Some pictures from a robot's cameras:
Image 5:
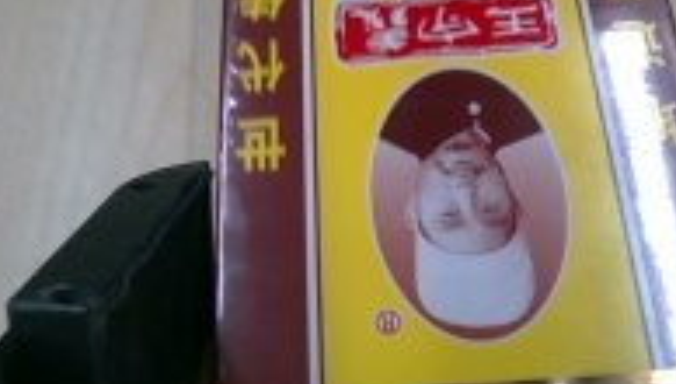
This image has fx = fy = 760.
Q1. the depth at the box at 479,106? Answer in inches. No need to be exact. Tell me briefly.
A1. About 3 in.

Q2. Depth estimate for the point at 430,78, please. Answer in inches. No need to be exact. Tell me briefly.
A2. Looks like 3 in.

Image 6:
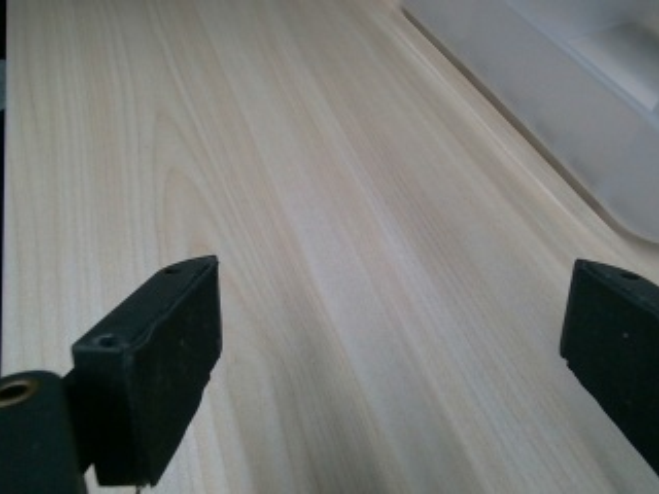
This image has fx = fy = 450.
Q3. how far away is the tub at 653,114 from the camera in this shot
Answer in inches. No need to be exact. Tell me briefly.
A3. Its depth is about 5 in.

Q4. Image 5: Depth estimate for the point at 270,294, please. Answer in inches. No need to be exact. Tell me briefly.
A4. Its depth is about 3 in.

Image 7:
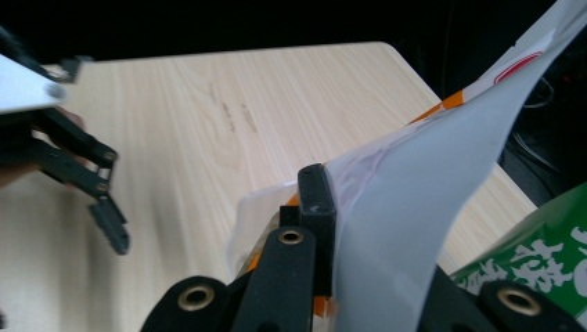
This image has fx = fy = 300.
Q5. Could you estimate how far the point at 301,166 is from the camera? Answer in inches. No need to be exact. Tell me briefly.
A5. 14 in.

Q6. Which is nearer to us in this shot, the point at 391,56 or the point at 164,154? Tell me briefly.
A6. The closer one is the point at 164,154.

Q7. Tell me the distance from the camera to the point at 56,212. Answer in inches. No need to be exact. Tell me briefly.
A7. 11 in or so.

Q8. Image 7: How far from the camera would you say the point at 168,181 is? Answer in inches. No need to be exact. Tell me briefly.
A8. Depth: 12 in.

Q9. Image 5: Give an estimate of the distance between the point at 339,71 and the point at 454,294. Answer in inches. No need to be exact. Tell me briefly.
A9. About 1 in.

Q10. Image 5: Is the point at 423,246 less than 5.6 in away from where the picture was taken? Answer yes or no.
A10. Yes.

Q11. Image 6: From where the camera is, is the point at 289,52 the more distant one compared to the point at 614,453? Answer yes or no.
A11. Yes.

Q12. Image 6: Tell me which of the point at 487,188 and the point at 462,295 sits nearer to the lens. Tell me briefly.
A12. The point at 462,295 is closer to the camera.

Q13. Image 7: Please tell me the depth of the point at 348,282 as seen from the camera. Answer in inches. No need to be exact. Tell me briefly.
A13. Approximately 3 in.

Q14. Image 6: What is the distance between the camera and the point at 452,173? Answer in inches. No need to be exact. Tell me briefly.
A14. About 8 in.

